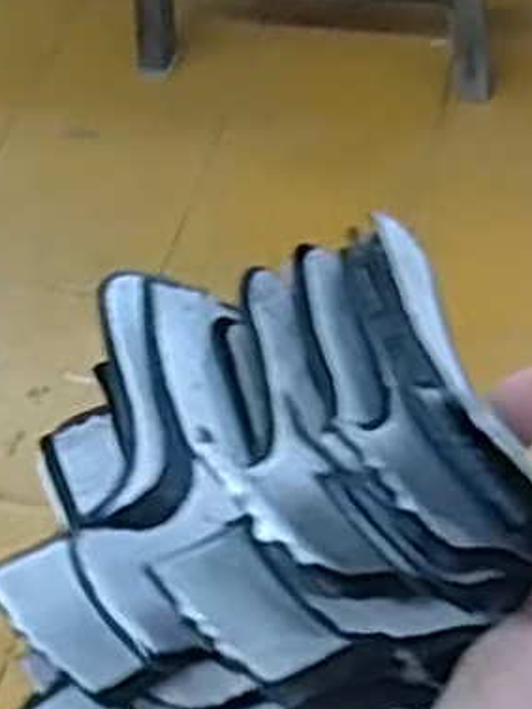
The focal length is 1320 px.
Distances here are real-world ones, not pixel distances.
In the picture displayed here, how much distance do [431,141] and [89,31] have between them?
359 mm

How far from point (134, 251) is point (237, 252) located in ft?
0.280

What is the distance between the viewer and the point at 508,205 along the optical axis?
3.617ft

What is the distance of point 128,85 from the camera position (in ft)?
3.998

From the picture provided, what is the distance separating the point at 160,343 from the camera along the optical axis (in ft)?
0.837

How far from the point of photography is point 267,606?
0.644 ft

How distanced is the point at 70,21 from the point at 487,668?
1148mm

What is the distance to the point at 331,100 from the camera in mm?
1174

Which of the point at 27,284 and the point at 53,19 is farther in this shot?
the point at 53,19

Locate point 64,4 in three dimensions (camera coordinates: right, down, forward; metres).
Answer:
(-0.200, -0.346, 1.298)

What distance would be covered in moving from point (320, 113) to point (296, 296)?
0.928 meters

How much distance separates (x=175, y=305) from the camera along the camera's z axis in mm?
262

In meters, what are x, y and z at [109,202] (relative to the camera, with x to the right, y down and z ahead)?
(-0.133, -0.130, 1.128)

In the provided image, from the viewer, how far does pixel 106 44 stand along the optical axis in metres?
1.252

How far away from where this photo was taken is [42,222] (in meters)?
1.121

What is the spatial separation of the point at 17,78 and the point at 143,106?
5.30 inches

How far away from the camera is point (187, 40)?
1.241 meters

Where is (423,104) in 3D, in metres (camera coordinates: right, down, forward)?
(0.142, -0.226, 1.172)

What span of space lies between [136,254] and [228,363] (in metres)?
0.843
